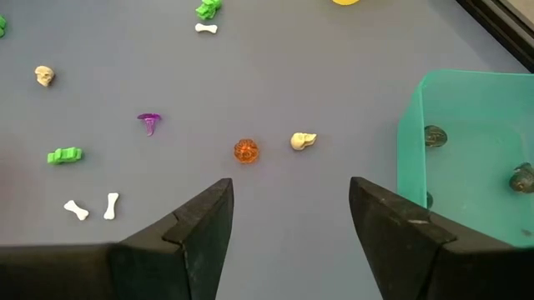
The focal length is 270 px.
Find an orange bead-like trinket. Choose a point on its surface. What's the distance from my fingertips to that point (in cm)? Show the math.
Where the fingertips would meet: at (292, 194), depth ≈ 10.9 cm
Orange bead-like trinket: at (245, 148), depth ≈ 25.8 cm
Ahead = object depth - fingertip depth = 25.8 - 10.9 = 14.9 cm
Right of the fingertips ≈ -3.0 cm
Down from the fingertips ≈ -1.8 cm
Total distance = sqrt(ahead^2 + right^2 + down^2) = sqrt(14.9^2 + (-3.0)^2 + (-1.8)^2) = 15.3 cm
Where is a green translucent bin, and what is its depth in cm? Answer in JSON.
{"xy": [477, 103], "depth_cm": 23.2}
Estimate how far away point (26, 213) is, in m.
0.268
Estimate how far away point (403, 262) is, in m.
0.072
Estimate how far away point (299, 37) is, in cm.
30.1
